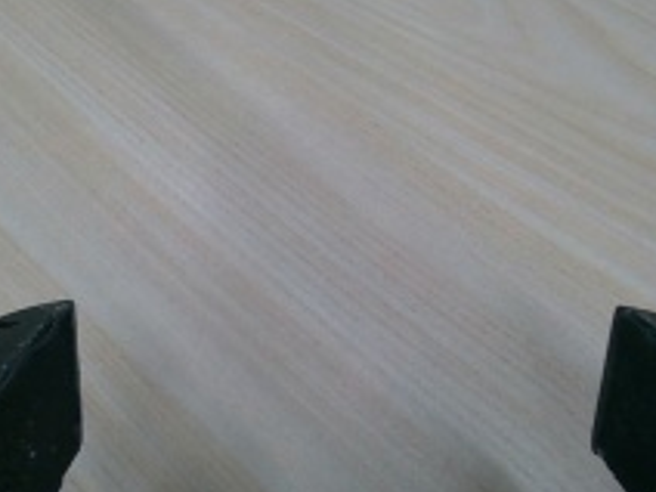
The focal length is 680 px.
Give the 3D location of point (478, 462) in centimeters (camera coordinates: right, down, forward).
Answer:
(2.7, 3.9, 12.1)

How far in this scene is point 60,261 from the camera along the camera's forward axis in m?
0.137

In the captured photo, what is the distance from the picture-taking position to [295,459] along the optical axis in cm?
11.9

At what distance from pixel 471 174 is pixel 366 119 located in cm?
2.9

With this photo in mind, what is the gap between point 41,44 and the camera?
17.3cm

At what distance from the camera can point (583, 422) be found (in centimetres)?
12.7

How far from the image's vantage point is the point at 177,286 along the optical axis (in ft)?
0.448

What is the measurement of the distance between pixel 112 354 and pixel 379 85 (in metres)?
0.093

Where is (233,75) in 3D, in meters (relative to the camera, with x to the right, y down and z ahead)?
(-0.024, -0.043, 0.171)

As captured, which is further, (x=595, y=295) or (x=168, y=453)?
(x=595, y=295)

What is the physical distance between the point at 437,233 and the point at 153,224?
62mm

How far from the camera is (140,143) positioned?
0.156 m

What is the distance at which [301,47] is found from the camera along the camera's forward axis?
0.178 m

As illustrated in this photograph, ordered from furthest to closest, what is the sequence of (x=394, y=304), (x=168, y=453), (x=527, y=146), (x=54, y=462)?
(x=527, y=146)
(x=394, y=304)
(x=168, y=453)
(x=54, y=462)

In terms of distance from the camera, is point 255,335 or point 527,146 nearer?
point 255,335

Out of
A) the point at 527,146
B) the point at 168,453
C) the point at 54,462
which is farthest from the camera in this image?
the point at 527,146

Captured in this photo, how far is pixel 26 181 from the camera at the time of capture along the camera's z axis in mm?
149

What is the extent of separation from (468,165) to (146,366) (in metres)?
0.086

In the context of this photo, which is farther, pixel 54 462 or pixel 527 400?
pixel 527 400

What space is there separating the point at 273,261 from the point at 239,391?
0.097 ft

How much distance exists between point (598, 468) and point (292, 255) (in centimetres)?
7.1

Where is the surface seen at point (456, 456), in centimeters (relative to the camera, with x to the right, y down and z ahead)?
(2.3, 3.8, 12.2)

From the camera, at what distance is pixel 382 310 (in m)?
0.137
